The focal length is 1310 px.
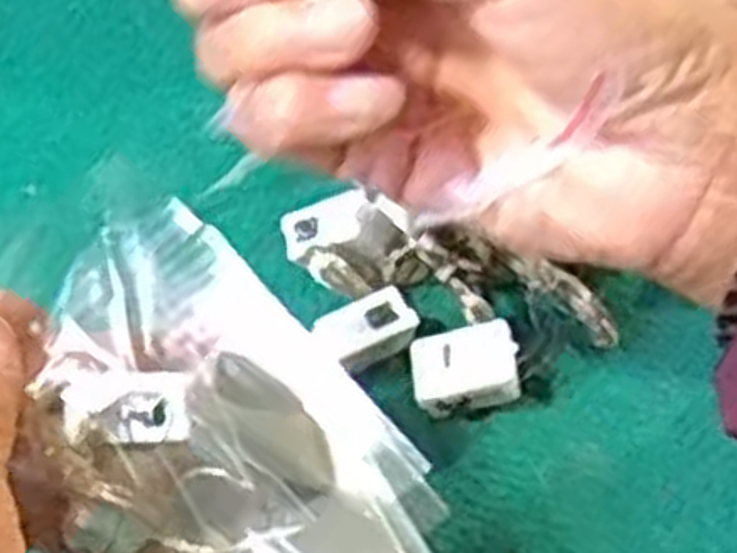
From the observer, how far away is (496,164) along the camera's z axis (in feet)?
0.918

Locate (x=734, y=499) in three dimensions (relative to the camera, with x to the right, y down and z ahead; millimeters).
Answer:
(93, 57, 327)

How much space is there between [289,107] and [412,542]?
9.2cm

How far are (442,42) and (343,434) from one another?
88 millimetres

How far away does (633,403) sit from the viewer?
34.7cm

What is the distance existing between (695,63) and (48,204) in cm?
22.2

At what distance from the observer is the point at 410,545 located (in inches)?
10.54

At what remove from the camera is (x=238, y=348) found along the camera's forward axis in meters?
0.293

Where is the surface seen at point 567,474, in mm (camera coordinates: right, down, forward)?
(51, 51, 334)

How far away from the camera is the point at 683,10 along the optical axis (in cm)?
25.0

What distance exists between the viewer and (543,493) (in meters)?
0.331

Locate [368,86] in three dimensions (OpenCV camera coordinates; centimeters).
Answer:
(0.0, -3.6, 25.8)

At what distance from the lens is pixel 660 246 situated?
271 millimetres

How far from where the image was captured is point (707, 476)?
331mm

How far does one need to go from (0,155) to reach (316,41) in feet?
0.647

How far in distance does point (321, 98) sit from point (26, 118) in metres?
0.202

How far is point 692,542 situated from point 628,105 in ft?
0.395

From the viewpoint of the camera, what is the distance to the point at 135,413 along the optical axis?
0.828 feet
